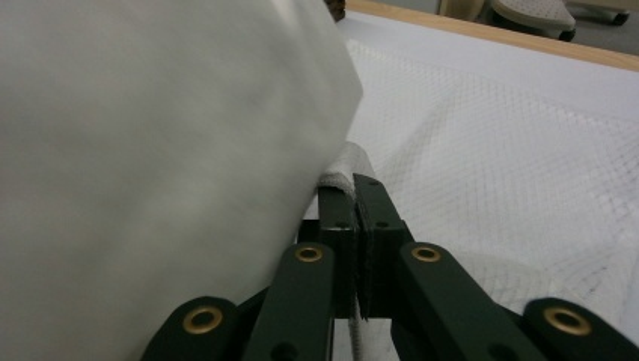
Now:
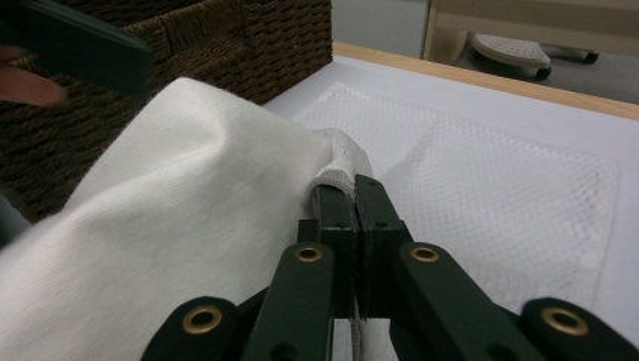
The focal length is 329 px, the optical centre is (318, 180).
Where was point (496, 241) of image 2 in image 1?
[523, 216]
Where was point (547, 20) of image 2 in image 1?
out of view
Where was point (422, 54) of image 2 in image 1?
[438, 12]
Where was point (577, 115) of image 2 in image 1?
[618, 77]
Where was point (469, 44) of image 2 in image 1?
[487, 4]
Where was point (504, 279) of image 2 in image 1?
[531, 258]
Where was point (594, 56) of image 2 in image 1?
[623, 17]
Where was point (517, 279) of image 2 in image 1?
[546, 258]
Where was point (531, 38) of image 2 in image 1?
out of view
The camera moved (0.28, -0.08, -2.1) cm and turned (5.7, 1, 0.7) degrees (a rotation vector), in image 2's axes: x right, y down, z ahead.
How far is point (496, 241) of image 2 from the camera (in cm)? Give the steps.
Match in image 1: (523, 216)
Lens distortion: small
With the camera's turn undone = (523, 216) rotated by (-5.7, -1, -0.7) degrees = (519, 247)
Parallax in x = 519 − 496 = 23 px
Pixels from centre = 519 − 318 = 201 px
Depth = (focal length × move right − pixels from centre × move ahead) ÷ parallax = (329 × 0.28 − 201 × (-2.1)) ÷ 23 = (92.12 − (-422.1)) ÷ 23 = 514.22 ÷ 23 = 22.4 cm
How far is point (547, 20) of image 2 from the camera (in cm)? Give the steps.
Match in image 1: out of view, so can't triangulate
Estimated depth ≈ 111.2 cm
